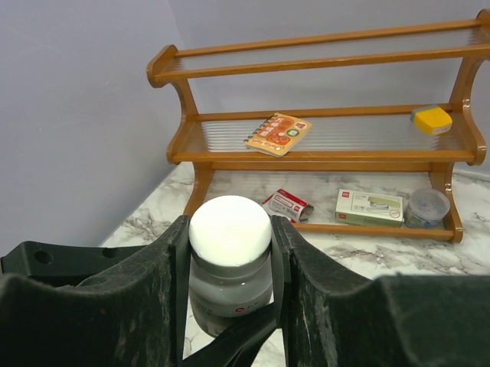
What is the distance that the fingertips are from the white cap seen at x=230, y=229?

0.015 m.

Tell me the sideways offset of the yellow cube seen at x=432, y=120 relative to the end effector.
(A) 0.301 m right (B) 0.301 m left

(A)

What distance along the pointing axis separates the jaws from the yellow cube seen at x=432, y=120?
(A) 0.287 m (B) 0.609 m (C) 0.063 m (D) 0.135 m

(A)

